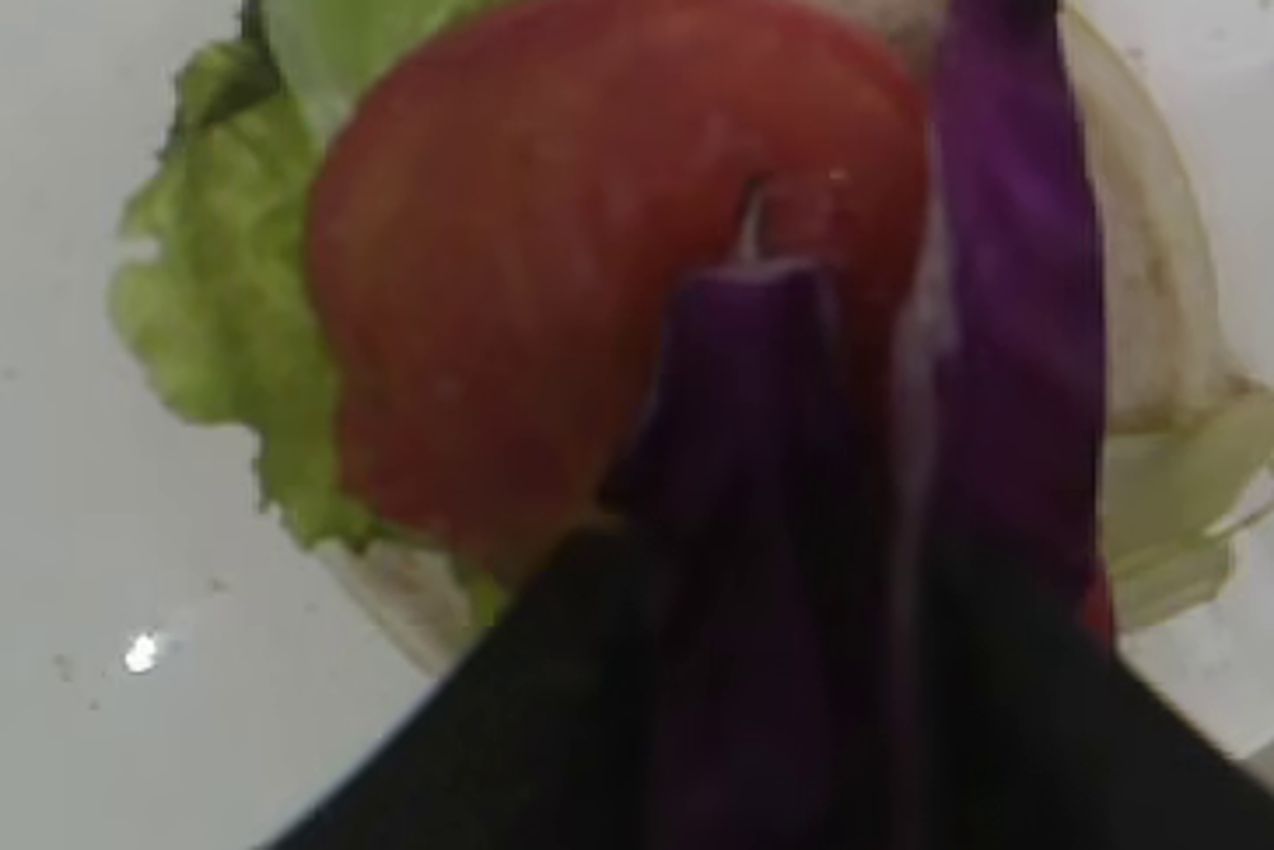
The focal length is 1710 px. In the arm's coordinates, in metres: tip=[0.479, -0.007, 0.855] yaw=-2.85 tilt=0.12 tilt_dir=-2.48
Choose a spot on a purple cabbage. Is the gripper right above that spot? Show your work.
Purple cabbage: pixel (866, 522)
Going straight down, the gripper lands at: (779, 609)
Error right in the image ≈ 0.007 m
Error up in the image ≈ 0.005 m
Image right, in the arm's axes = (cos(yaw), sin(yaw)) = (cos(-2.85), sin(-2.85)) = (-0.958, -0.287)
Image up, in the arm's axes = (-sin(yaw), cos(yaw)) = (0.287, -0.958)
Move = error right × image right + error up × image up = 0.007 × (-0.958, -0.287) + 0.005 × (0.287, -0.958) = (-0.005, -0.007) m
Target = tip + move = (0.479, -0.007) + (-0.005, -0.007) = (0.474, -0.014) m
Distance to move = √((-0.005)² + (-0.007)²) = 0.009 m
Lined up (within 0.02 m)? 0.009 < 0.02, so yes
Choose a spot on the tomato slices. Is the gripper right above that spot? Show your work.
Tomato slices: pixel (582, 257)
Going straight down, the gripper lands at: (779, 609)
Error right in the image ≈ -0.014 m
Error up in the image ≈ 0.023 m
Image right, in the arm's axes = (cos(yaw), sin(yaw)) = (cos(-2.85), sin(-2.85)) = (-0.958, -0.287)
Image up, in the arm's axes = (-sin(yaw), cos(yaw)) = (0.287, -0.958)
Move = error right × image right + error up × image up = -0.014 × (-0.958, -0.287) + 0.023 × (0.287, -0.958) = (0.020, -0.018) m
Target = tip + move = (0.479, -0.007) + (0.020, -0.018) = (0.499, -0.025) m
Distance to move = √(0.020² + (-0.018)²) = 0.027 m
Lined up (within 0.02 m)? 0.027 ≥ 0.02, so no
